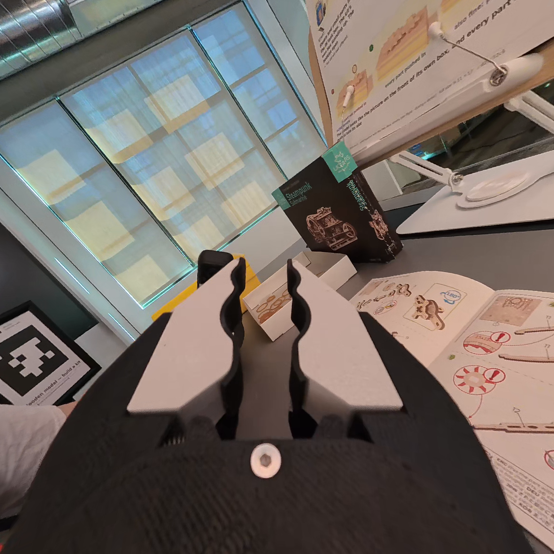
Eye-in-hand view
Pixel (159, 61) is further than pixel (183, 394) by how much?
roughly 262.2 cm

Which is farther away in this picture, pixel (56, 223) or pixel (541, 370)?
pixel (56, 223)

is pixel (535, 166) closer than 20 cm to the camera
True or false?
false

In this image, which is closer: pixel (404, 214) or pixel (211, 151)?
pixel (404, 214)

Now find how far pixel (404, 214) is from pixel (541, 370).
roughly 38.4 cm

